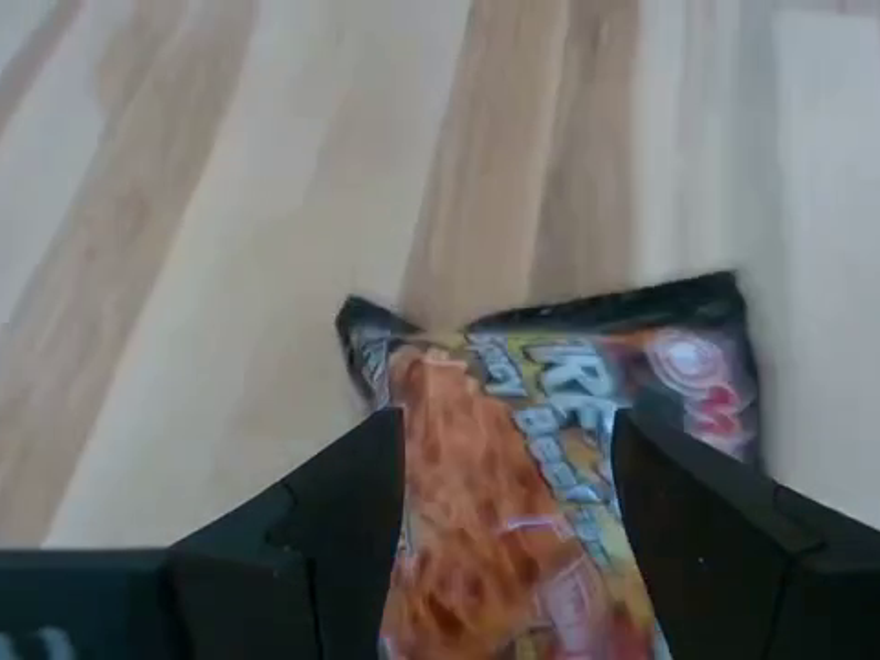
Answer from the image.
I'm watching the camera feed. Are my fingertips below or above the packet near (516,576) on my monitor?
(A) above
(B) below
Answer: (A) above
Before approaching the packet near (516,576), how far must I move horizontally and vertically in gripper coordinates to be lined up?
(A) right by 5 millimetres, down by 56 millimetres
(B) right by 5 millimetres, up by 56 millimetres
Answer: (A) right by 5 millimetres, down by 56 millimetres
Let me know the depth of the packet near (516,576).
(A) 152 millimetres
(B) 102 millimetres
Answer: (A) 152 millimetres
